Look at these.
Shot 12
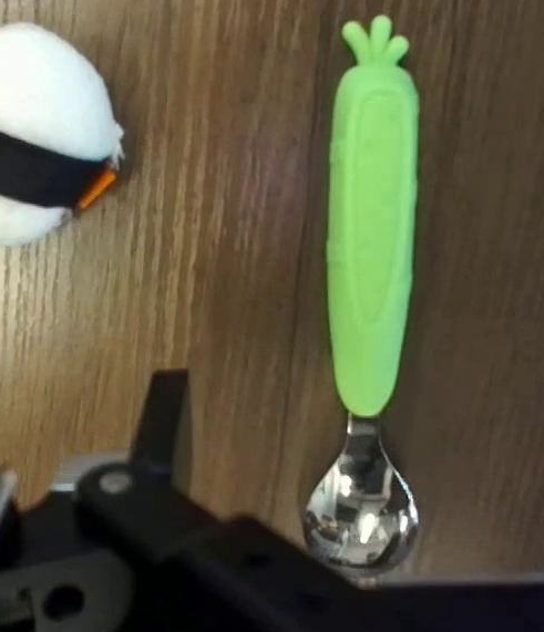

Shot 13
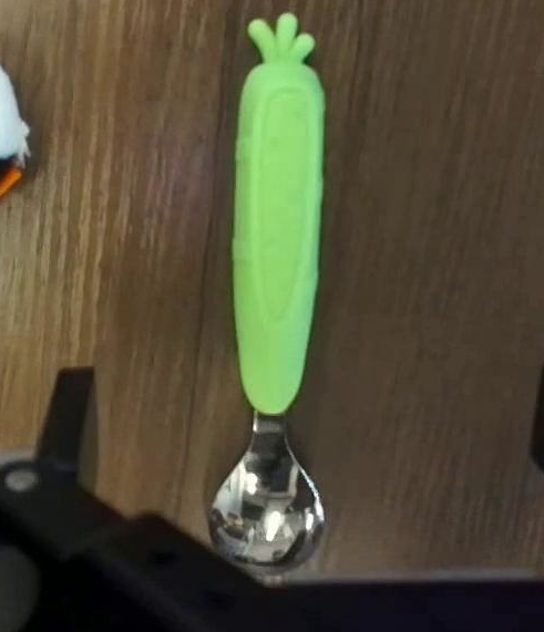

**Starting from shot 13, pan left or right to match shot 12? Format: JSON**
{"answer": "left"}

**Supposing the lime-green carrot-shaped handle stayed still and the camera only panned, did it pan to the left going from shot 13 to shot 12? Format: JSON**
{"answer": "yes"}

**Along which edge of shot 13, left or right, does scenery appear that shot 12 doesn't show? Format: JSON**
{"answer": "right"}

